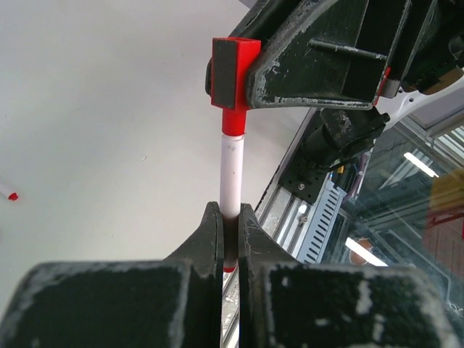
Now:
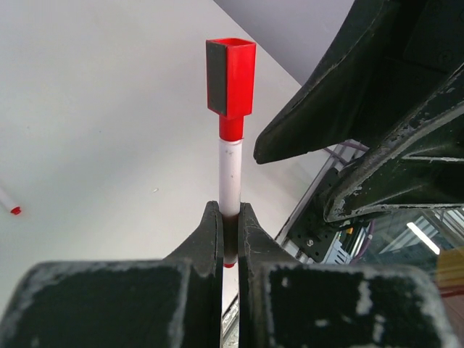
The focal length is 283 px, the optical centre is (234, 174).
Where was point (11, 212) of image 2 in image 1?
[9, 198]
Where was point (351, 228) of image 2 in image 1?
[342, 167]
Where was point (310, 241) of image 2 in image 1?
[301, 184]
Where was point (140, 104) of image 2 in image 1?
[113, 75]
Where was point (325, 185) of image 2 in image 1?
[312, 130]
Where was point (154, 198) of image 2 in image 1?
[144, 166]
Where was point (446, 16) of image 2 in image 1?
out of view
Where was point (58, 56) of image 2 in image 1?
[18, 37]
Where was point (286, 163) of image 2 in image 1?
[270, 113]
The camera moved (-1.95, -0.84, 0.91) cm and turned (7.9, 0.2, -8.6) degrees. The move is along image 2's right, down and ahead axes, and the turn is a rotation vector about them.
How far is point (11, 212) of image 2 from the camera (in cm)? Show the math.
Match in image 1: (9, 198)
Lens distortion: small
With the camera's turn undone = (9, 198) rotated by (-7.9, -0.2, 8.6) degrees = (0, 203)
Parallax in x = 0 - 11 = -11 px
Pixels from centre = 0 - 234 = -234 px
Depth = (focal length * move right - pixels from centre * move ahead) / parallax = (283 * (-1.95) - (-234) * 0.91) / (-11) = (-551.85 - (-212.94)) / (-11) = -338.91 / (-11) = 30.8 cm
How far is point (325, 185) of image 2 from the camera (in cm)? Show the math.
Match in image 1: (312, 130)
Lens distortion: small
With the camera's turn undone = (312, 130) rotated by (-7.9, -0.2, 8.6) degrees = (313, 181)
Parallax in x = 313 - 325 = -12 px
Pixels from centre = 313 - 234 = 79 px
Depth = (focal length * move right - pixels from centre * move ahead) / parallax = (283 * (-1.95) - 79 * 0.91) / (-12) = (-551.85 - 71.89) / (-12) = -623.74 / (-12) = 52.0 cm
